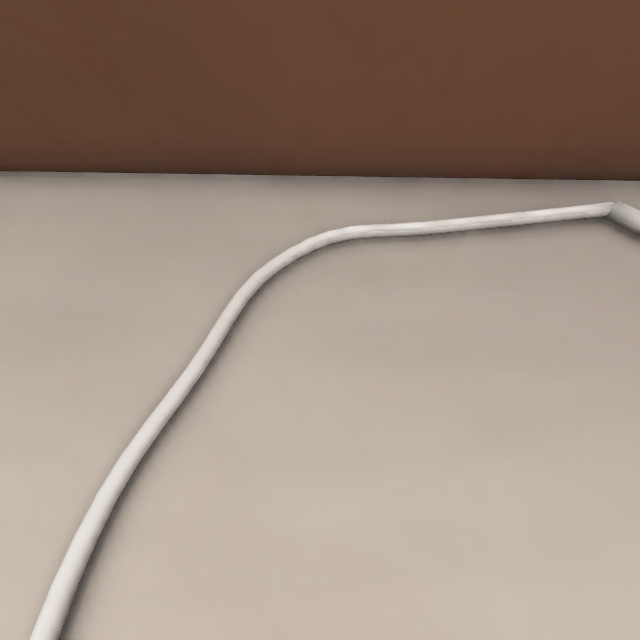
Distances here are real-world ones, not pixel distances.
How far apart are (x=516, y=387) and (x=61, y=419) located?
323mm

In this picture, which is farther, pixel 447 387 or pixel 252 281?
pixel 252 281

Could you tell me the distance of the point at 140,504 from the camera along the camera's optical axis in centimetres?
15.9

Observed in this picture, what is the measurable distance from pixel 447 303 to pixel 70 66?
36.8 centimetres

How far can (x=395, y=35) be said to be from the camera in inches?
7.17

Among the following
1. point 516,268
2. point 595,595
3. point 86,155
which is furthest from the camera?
point 86,155

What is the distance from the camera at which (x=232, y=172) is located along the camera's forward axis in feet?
0.941

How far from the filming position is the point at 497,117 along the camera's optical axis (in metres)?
0.222

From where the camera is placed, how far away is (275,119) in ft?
0.773

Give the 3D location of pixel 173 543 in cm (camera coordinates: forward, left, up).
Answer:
(15.0, 8.6, -13.1)

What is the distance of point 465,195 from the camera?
0.864ft

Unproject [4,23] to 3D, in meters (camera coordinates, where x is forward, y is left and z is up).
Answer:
(0.191, 0.236, 0.221)

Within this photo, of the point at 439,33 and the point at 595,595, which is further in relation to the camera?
the point at 439,33

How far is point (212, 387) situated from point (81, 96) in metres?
0.288

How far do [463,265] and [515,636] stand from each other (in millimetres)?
231

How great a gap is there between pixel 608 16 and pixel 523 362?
234 mm

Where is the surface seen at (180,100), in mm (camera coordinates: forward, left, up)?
(228, 124, 195)

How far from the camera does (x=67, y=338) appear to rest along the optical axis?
0.687 ft

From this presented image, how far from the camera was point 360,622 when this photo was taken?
13.3cm

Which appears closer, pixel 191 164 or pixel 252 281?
pixel 252 281

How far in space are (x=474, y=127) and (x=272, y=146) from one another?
18.9 centimetres

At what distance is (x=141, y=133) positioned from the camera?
256 millimetres

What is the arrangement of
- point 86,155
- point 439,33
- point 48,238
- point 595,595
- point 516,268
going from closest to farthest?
point 595,595 → point 439,33 → point 516,268 → point 48,238 → point 86,155
